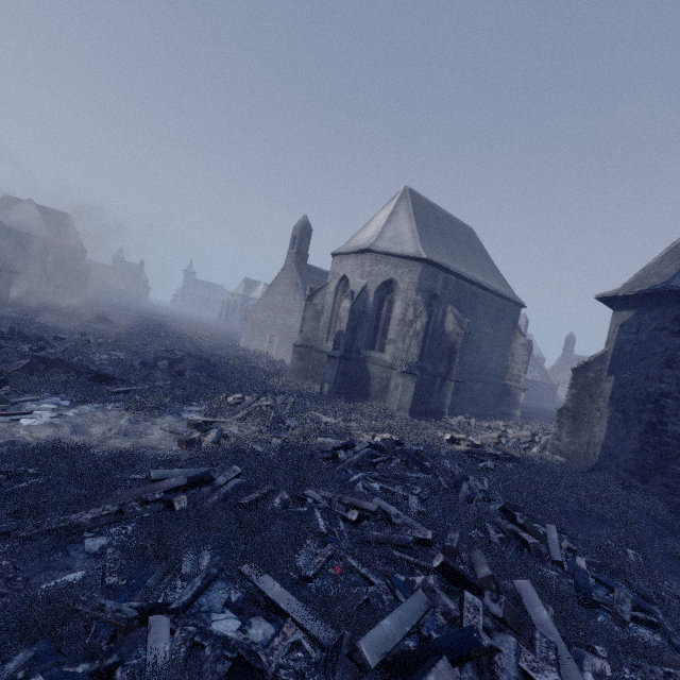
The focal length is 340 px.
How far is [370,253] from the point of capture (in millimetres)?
16375

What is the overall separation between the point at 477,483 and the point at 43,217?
6300cm

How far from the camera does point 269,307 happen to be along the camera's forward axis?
3203 cm

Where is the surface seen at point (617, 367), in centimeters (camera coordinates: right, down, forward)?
(1090, 106, 1334)

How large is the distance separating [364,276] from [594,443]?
11.9 meters

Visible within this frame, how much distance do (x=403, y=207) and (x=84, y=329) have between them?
20.5 meters

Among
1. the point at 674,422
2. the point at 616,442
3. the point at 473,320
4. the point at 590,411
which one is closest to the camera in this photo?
the point at 674,422

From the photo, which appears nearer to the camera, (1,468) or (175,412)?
(1,468)

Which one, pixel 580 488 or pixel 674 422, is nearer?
pixel 580 488

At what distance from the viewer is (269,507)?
5656 millimetres

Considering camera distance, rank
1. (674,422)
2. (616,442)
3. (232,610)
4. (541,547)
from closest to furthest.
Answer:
(232,610), (541,547), (674,422), (616,442)

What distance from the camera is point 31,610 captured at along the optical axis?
3.24 meters

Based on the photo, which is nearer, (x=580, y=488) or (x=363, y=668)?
(x=363, y=668)

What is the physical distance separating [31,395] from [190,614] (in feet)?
26.5

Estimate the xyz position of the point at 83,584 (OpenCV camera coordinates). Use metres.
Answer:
(-2.61, 2.49, 3.46)

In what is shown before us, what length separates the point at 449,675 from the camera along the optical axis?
2.89m

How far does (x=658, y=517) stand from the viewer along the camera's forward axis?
9680mm

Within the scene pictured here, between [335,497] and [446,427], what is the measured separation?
10.0 metres

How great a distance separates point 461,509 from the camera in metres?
6.87

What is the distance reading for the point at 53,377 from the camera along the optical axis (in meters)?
9.77

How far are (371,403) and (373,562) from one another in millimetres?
11535

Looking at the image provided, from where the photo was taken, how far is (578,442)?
46.9 ft

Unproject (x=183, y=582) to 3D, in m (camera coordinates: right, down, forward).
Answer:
(-1.84, 2.84, 3.98)
